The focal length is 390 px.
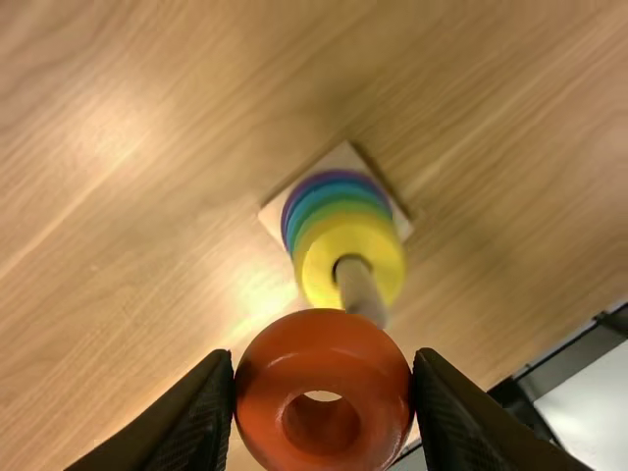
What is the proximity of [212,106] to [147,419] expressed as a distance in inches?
10.09

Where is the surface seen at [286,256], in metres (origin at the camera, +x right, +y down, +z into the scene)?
(-0.025, 0.018, 0.306)

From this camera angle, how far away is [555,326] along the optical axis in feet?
1.057

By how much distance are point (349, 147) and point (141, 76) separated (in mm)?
159

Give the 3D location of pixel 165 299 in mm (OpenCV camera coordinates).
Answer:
(-124, 54, 313)

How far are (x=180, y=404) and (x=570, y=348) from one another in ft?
1.307

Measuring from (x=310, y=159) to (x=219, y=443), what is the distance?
0.245 m

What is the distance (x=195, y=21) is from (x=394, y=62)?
5.67 inches

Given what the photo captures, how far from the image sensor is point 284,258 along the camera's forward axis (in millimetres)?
307

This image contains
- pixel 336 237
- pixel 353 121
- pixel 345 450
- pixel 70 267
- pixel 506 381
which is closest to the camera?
pixel 345 450

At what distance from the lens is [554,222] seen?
11.92 inches

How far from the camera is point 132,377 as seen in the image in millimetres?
328

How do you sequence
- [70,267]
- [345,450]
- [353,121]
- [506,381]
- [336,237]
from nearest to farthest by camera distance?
[345,450] < [336,237] < [353,121] < [70,267] < [506,381]

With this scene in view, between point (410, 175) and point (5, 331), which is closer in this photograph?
point (410, 175)

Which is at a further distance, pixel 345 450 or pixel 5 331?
pixel 5 331

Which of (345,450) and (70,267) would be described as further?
(70,267)

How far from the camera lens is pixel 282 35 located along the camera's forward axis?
0.271 meters

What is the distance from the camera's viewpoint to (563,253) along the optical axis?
0.308m

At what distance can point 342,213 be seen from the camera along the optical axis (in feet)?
0.576

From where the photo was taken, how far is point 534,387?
349mm

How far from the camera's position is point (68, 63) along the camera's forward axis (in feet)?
0.894

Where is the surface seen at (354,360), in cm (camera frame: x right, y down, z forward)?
(0.7, 2.5, 7.5)
